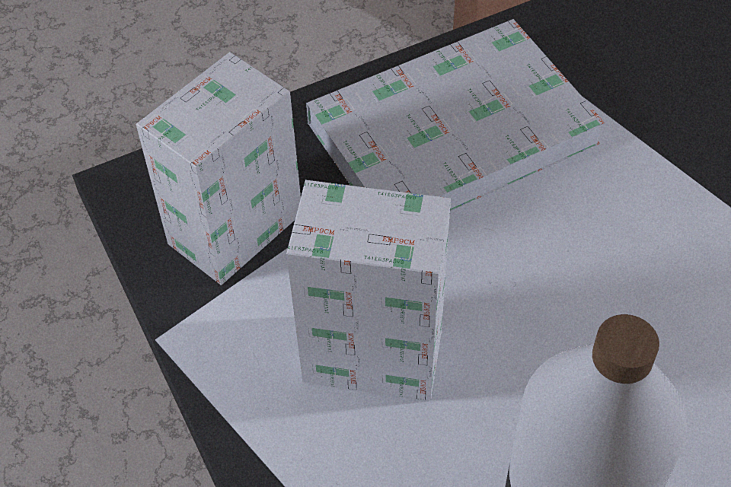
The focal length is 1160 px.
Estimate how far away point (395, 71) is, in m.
1.054
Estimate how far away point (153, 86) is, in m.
2.380
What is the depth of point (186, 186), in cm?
86.8
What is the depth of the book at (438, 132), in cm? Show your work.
Actual span ≈ 22.1 cm
Edge pixels: (341, 172), (566, 80)
Span in pixels = √((566 − 341)² + (172 − 80)²) = 243 px
Depth = focal length × actual span ÷ span in pixels = 1160 × 22.1 ÷ 243 = 105.5 cm
